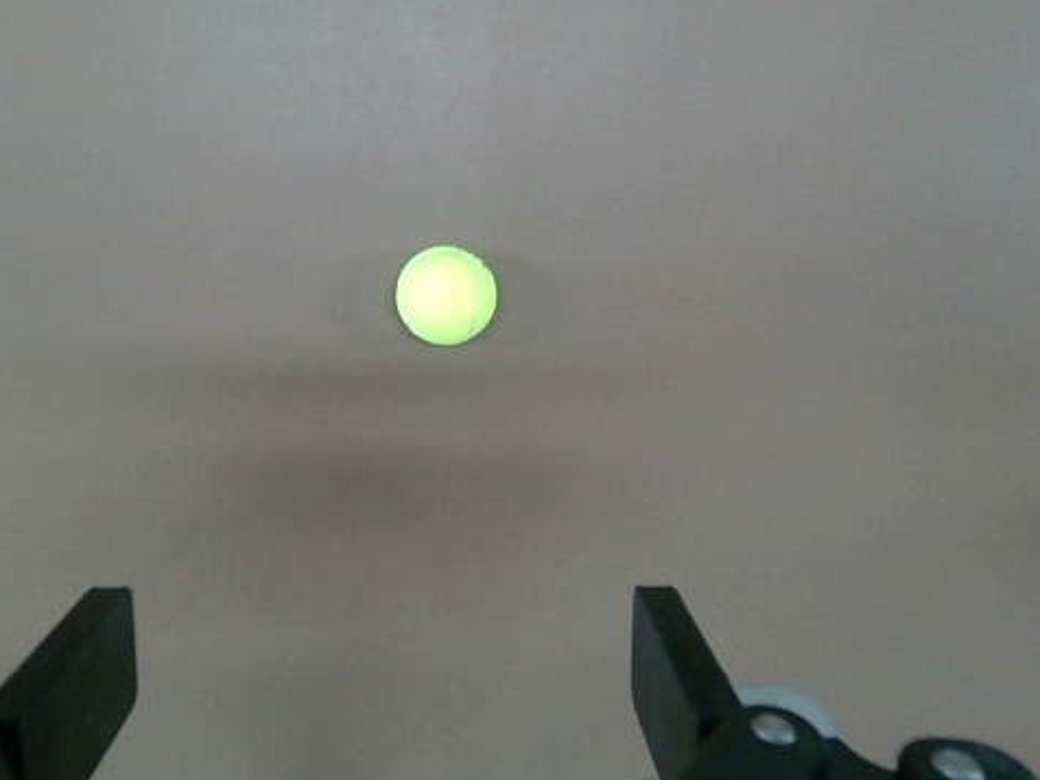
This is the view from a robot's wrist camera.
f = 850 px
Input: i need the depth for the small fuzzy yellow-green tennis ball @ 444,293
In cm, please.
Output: 54.3
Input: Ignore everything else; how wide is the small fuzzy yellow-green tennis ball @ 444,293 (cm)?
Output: 6.5
